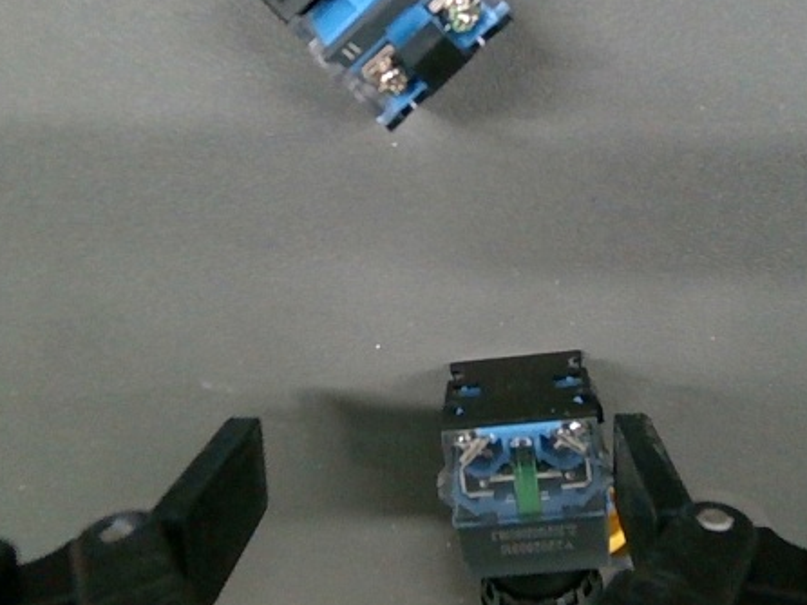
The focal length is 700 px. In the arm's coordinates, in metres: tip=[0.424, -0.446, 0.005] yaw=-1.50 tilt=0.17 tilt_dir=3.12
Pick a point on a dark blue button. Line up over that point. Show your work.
Dark blue button: at (520, 479)
Spot straight below the gripper: (441, 470)
Offset right in the picture: about 0.018 m
Offset up in the picture: about 0.009 m
Picture right, in the arm's axes = (cos(yaw), sin(yaw)) = (cos(-1.50), sin(-1.50)) = (0.071, -0.997)
Picture up, in the arm's axes = (-sin(yaw), cos(yaw)) = (0.997, 0.071)
Move = offset right * picture right + offset up * picture up = 0.018 * (0.071, -0.997) + 0.009 * (0.997, 0.071) = (0.010, -0.017) m
New position = tip + move = (0.424, -0.446) + (0.010, -0.017) = (0.434, -0.463) m
Length of the move = sqrt(0.010^2 + (-0.017)^2) = 0.01972 m
Already lined up (within 0.02 m)? 0.01972 < 0.02, so yes
